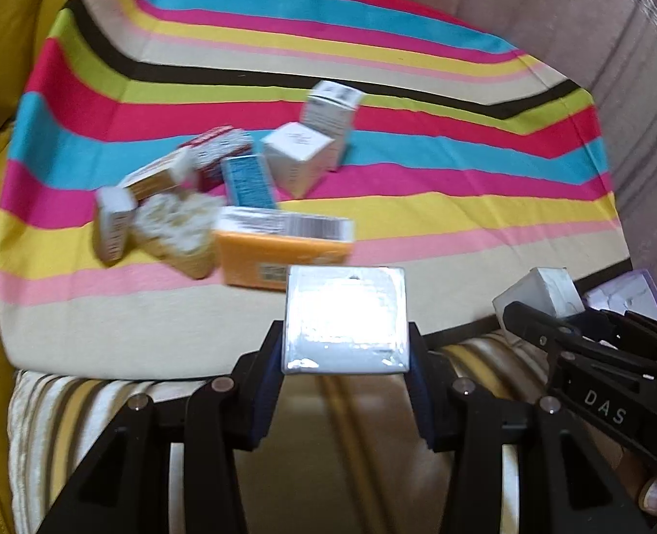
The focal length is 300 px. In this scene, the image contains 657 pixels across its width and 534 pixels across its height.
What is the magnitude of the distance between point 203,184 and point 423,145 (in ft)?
0.771

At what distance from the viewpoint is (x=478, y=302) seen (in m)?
0.199

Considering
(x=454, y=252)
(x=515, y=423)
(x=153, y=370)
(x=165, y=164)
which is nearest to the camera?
(x=515, y=423)

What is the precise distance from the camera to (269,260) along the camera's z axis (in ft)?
0.506

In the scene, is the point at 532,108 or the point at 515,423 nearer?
the point at 515,423

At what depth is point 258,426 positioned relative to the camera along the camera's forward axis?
7.2 centimetres

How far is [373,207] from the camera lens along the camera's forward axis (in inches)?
9.40

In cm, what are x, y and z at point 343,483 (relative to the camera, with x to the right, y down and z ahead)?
(0.5, 9.6, 10.7)

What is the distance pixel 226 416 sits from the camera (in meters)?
0.071

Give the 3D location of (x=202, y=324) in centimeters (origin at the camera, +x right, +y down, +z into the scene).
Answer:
(-7.5, 3.4, 16.4)

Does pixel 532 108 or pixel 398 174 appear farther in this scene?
pixel 532 108

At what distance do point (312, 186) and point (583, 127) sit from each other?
51.0cm

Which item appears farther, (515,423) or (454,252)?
(454,252)

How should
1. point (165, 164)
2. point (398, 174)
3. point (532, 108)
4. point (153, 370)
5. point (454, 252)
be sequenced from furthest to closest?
point (532, 108) → point (398, 174) → point (454, 252) → point (165, 164) → point (153, 370)

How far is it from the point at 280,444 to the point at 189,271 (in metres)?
0.114

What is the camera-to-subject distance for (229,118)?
27.4 cm

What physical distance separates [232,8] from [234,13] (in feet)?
0.044

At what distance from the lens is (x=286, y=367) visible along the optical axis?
0.097 metres

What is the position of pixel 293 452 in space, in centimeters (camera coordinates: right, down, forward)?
(-1.7, 8.6, 12.0)

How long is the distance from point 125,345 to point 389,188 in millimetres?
238

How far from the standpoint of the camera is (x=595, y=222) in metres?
0.324

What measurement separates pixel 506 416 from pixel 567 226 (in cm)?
35.4

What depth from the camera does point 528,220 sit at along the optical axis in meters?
0.272
